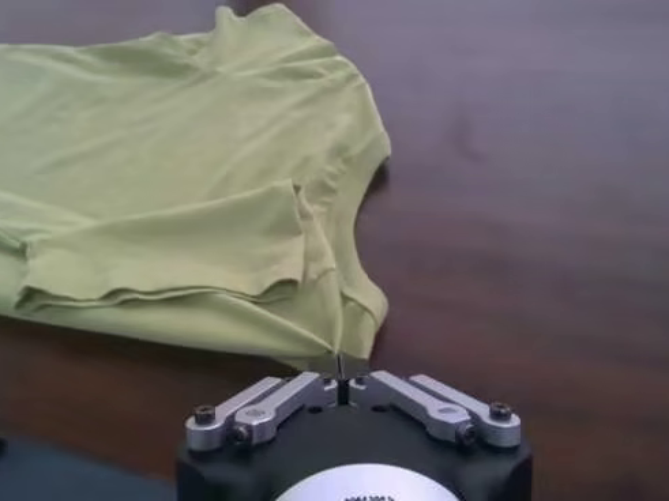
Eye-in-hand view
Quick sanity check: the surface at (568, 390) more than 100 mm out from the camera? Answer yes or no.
yes
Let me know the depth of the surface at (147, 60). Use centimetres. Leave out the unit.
44.1
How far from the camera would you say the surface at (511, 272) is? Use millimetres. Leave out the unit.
278
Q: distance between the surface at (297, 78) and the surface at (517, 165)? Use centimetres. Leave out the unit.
20.4
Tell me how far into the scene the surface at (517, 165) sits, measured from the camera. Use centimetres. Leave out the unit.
34.3
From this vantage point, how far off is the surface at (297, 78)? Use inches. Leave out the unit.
16.0
